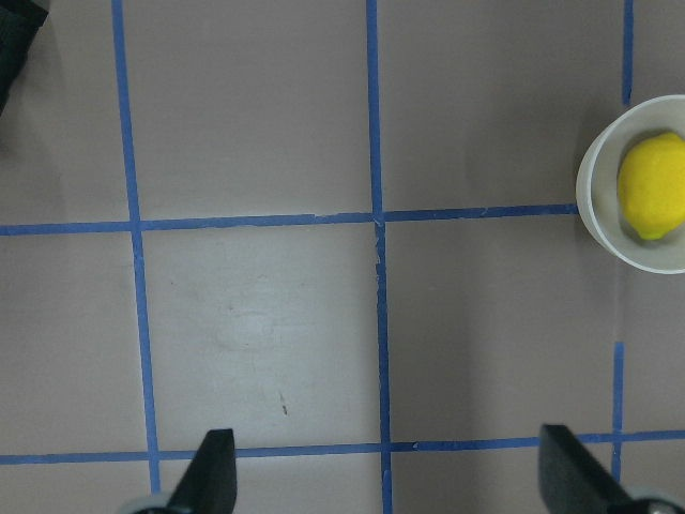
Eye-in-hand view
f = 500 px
For this image, determine the depth of the spot at x=563, y=80.
=> 0.472 m.
Estimate depth: the spot at x=380, y=169.
=> 0.479 m.
How far off is the spot at x=287, y=384 from whoever took this picture?
=> 0.503 m.
